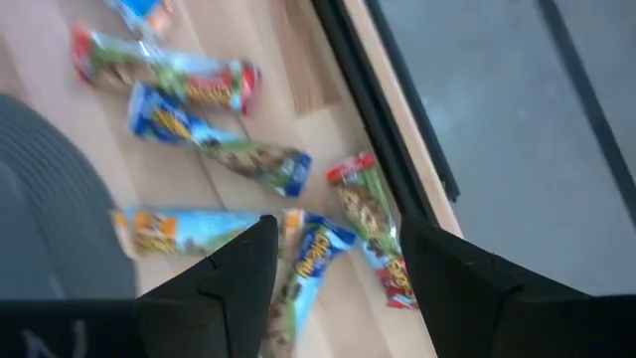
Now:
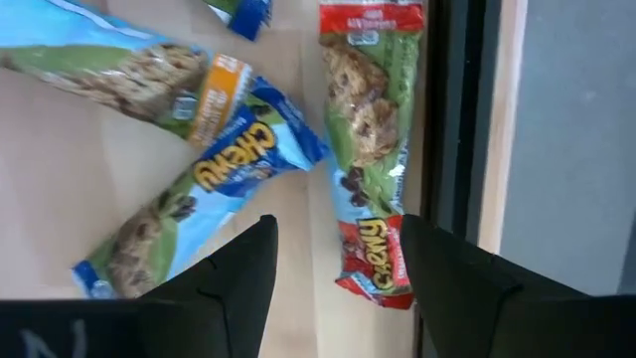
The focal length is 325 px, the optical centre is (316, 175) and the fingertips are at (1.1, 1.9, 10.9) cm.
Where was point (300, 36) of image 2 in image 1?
[319, 187]
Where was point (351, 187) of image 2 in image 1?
[373, 249]
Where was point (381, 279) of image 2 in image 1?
[409, 293]
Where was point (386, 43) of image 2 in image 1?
[361, 175]
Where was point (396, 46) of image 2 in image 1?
[366, 175]
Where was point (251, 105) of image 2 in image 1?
[310, 227]
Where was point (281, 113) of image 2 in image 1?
[325, 226]
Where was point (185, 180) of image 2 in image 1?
[293, 275]
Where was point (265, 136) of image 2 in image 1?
[323, 240]
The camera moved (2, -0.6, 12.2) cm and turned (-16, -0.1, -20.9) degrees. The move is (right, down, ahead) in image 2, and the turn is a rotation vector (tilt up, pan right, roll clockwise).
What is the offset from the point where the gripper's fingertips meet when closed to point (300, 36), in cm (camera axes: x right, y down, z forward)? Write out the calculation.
Match in image 1: (319, 187)
Lens distortion: small
Corrected for the turn = (319, 187) rotated by (16, 0.1, 20.9) degrees = (332, 97)
Shift in y = 97 - 36 = 61 px
Pixels from centre = 97 - 175 = -78 px
Depth = (focal length × move down - pixels from centre × move ahead) / shift = (325 × (-0.6) - (-78) × 12.2) / 61 = (-195 - (-951.6)) / 61 = 756.6 / 61 = 12.4 cm
Right of the camera = (x - centre x) × depth / focal length = (300 - 316) × 12.4 / 325 = -0.6 cm
Down from the camera = (y - centre y) × depth / focal length = (36 - 175) × 12.4 / 325 = -5.3 cm
From the fingertips = (right, down, depth) - fingertips = (-0.6, -5.3, 12.4) - (1.1, 1.9, 10.9) = (-1.7, -7.2, 1.5) cm
Between the fingers? no
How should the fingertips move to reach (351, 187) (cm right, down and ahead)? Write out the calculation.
Match in image 1: (373, 249)
Lens distortion: small, but the parallax is too slight for a reliable depth
Estimated depth ≈ 12.8 cm
Right of the camera = (x - centre x) × depth / focal length = (351 - 316) × 12.8 / 325 = 1.4 cm
Down from the camera = (y - centre y) × depth / focal length = (187 - 175) × 12.8 / 325 = 0.5 cm
From the fingertips = (right, down, depth) - fingertips = (1.4, 0.5, 12.8) - (1.1, 1.9, 10.9) = (0.3, -1.4, 1.9) cm
Between the fingers? no
